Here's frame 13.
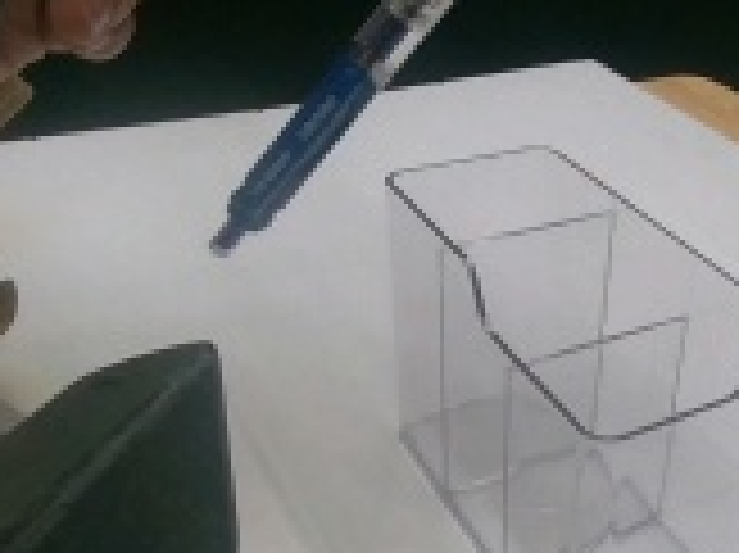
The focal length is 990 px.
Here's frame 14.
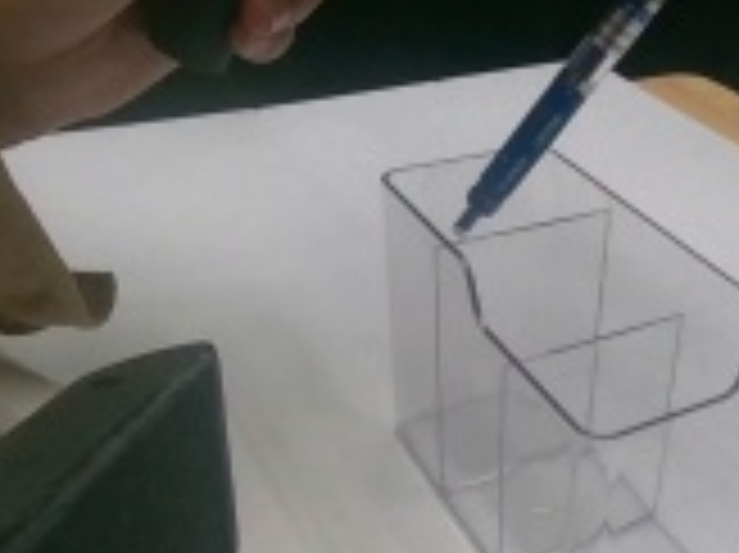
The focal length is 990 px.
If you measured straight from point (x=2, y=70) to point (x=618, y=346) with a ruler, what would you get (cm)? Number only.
18
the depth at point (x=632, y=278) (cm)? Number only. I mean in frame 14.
29
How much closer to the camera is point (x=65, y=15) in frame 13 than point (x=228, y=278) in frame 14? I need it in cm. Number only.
21
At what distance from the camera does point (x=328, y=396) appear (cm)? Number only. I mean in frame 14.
39
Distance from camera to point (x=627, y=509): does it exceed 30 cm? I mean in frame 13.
nope
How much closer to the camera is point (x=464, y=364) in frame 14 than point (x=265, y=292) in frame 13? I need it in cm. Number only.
18
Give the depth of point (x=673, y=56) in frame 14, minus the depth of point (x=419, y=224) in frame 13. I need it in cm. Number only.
111
